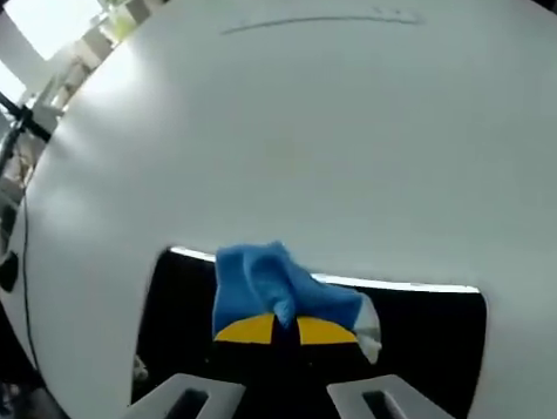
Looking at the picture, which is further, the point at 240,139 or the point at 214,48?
the point at 214,48

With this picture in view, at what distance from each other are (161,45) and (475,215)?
55.0 cm

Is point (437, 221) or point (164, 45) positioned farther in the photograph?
point (164, 45)

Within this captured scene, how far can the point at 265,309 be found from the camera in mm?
109

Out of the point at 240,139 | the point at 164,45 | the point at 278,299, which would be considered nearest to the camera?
the point at 278,299

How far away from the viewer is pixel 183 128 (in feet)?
0.75

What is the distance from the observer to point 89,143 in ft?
0.95

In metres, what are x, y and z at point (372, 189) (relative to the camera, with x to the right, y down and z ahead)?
(0.063, -0.013, 0.156)

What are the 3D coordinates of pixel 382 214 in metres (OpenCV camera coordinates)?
(0.067, 0.003, 0.148)

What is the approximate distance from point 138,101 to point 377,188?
1.070 ft

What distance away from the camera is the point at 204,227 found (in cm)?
17.7

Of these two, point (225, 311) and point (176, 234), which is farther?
point (176, 234)

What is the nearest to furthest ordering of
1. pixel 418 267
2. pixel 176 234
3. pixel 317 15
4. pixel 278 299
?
pixel 278 299, pixel 418 267, pixel 176 234, pixel 317 15

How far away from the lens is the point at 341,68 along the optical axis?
0.690 ft

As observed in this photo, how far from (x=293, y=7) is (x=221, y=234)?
37.0 cm

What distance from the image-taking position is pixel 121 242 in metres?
0.19

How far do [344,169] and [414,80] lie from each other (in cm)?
12.6

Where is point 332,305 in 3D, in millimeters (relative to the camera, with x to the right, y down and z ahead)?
(25, 45, 107)

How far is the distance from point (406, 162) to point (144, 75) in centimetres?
40.2

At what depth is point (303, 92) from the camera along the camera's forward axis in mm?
208

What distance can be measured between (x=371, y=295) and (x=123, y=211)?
0.731ft

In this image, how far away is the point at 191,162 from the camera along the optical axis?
207 millimetres

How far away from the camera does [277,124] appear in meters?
0.20
